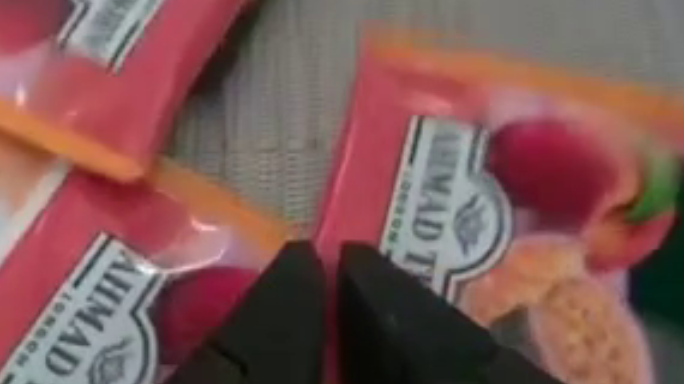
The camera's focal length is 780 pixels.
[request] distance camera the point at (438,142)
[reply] 123 mm
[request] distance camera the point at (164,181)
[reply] 116 mm
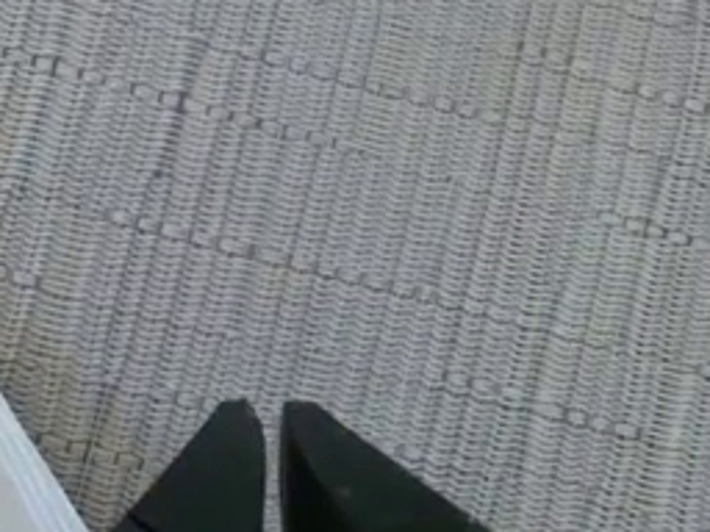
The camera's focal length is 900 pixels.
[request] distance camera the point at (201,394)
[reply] 131 mm
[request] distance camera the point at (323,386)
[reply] 137 mm
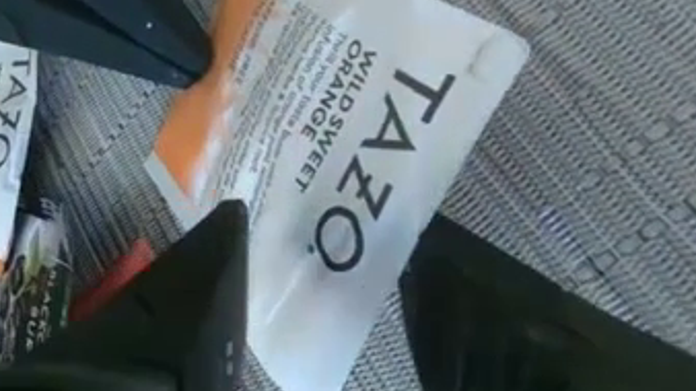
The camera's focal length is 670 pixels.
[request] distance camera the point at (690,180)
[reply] 91 mm
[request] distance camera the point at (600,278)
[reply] 97 mm
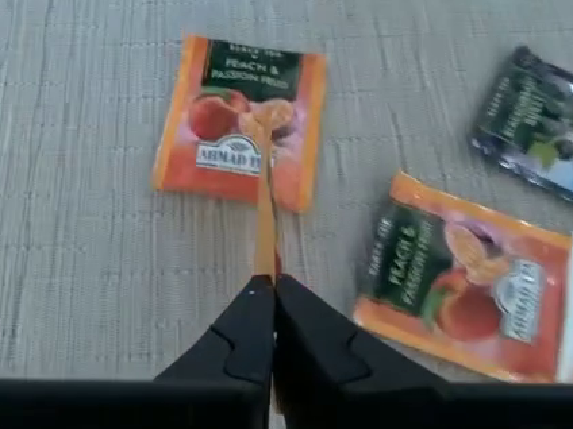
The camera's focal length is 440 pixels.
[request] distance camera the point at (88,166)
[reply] 170 mm
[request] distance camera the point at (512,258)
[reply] 176 mm
